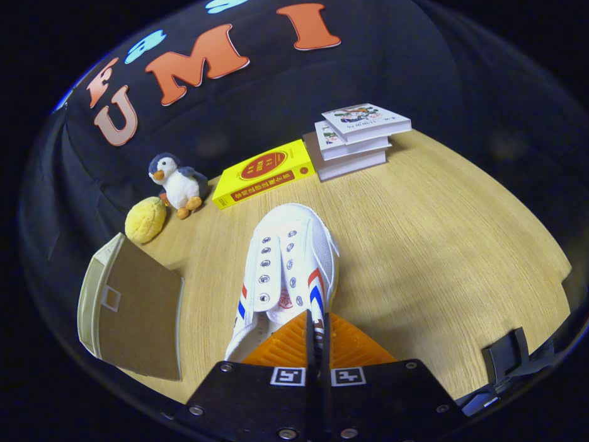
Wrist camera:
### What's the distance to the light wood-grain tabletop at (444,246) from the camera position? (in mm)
220 millimeters

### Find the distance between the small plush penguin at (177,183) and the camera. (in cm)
53.4 centimeters

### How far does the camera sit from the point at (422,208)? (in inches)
11.1 inches

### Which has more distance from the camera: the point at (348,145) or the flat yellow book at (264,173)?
the flat yellow book at (264,173)

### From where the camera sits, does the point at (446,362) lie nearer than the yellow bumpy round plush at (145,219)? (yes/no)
yes

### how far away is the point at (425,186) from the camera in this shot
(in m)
0.312 meters

